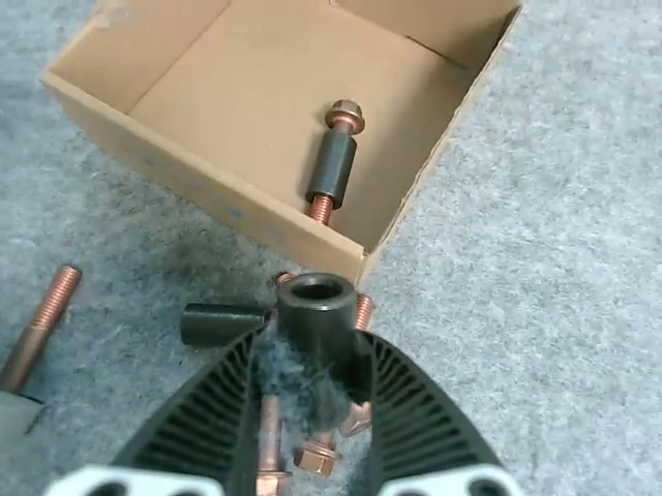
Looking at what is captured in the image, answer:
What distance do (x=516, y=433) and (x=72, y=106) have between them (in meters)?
0.233

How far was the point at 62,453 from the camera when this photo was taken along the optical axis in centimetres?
18.8

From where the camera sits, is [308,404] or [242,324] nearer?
[308,404]

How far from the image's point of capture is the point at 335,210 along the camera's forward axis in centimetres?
22.7

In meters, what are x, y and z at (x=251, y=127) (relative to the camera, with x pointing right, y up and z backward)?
(-0.047, 0.063, -0.242)

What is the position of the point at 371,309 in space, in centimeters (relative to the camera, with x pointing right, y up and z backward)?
(1.3, -2.8, -21.2)

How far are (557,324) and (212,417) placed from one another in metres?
0.174

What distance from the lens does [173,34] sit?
0.241m

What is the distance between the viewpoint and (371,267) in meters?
0.215

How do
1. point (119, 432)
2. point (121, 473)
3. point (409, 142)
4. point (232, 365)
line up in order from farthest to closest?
1. point (409, 142)
2. point (119, 432)
3. point (232, 365)
4. point (121, 473)

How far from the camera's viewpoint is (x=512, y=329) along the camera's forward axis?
21.3 centimetres

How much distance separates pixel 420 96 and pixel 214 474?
0.725 ft

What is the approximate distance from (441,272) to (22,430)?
190 mm

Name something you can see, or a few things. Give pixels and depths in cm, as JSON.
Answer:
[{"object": "cardboard box", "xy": [212, 197], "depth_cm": 20.3}, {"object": "loose black sleeve", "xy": [219, 323], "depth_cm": 19.5}]

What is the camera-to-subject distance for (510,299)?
0.217m

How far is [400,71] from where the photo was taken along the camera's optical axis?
0.259 meters

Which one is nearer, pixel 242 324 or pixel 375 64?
pixel 242 324

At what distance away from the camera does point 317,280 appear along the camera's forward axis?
11.6cm
